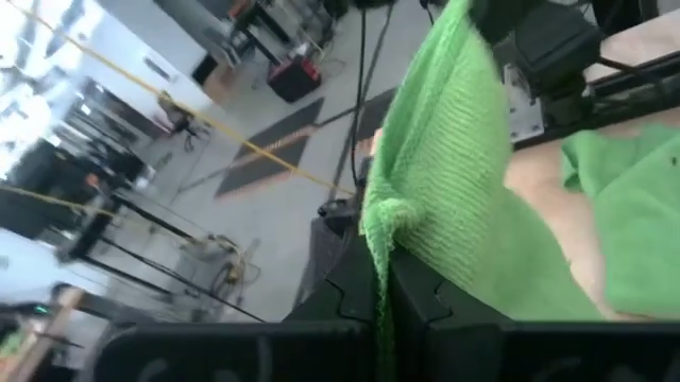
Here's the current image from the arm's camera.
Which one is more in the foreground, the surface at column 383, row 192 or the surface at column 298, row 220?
Going with the surface at column 383, row 192.
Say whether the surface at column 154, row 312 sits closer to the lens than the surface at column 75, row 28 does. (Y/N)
Y
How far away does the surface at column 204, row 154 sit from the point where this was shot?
It's roughly 5.05 meters from the lens.
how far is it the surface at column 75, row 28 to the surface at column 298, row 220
Approximately 4.44 meters.
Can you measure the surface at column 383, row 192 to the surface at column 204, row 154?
It's about 5.38 meters.
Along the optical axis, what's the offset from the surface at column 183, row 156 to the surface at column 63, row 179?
-3.00 meters.
